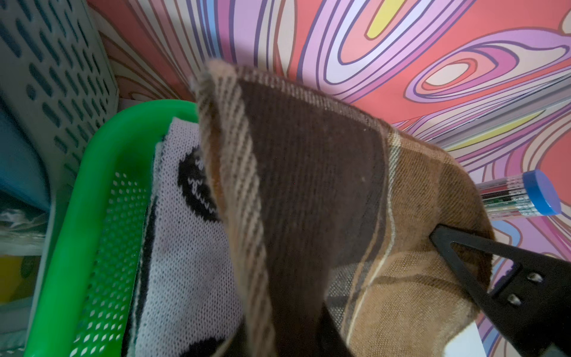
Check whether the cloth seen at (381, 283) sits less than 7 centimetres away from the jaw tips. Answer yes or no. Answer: no
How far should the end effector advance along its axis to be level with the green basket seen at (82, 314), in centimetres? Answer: 1.8 centimetres
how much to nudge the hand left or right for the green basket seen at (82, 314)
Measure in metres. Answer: 0.137 metres to the left
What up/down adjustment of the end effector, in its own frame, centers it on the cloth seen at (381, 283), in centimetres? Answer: 7.1 centimetres down
